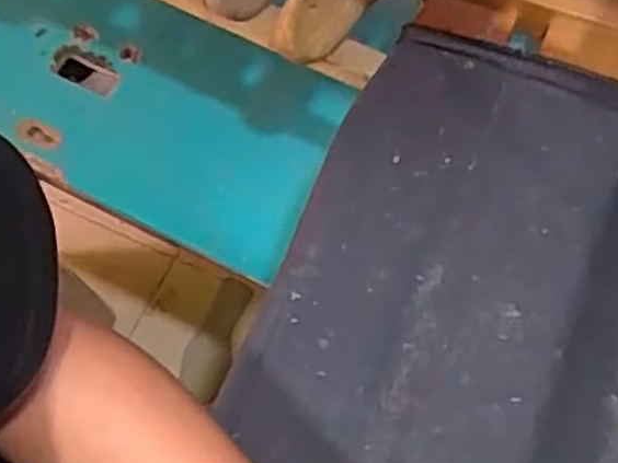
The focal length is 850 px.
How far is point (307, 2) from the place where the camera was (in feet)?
2.36

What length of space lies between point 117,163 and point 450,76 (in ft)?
1.52

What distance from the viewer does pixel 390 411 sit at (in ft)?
1.99

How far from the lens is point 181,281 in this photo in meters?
1.66

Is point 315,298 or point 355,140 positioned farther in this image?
point 355,140

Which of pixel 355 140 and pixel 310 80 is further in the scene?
pixel 310 80

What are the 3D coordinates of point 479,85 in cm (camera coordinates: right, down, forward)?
(14.3, -12.1, 72.7)

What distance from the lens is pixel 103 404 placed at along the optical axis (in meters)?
0.41

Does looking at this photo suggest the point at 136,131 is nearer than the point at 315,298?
No

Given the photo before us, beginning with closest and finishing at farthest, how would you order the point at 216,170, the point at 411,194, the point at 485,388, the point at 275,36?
the point at 485,388 < the point at 411,194 < the point at 275,36 < the point at 216,170

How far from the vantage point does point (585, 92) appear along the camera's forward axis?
0.72 meters

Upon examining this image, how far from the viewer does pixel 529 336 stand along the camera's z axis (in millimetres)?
632

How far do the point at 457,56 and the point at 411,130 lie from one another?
8.6 cm

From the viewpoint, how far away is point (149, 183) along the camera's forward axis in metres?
1.01

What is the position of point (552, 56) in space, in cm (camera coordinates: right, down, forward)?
(21.5, -15.3, 76.5)

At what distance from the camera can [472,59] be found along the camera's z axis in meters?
0.74

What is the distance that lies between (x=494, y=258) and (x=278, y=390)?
196 millimetres

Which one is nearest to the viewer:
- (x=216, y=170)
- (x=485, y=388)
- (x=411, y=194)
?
(x=485, y=388)

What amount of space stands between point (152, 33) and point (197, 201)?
25.5cm

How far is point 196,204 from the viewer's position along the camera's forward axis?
998mm

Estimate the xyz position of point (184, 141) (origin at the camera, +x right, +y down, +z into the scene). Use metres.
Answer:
(-0.152, -0.108, 1.040)

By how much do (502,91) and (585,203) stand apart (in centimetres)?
11.9

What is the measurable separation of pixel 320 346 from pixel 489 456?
143mm
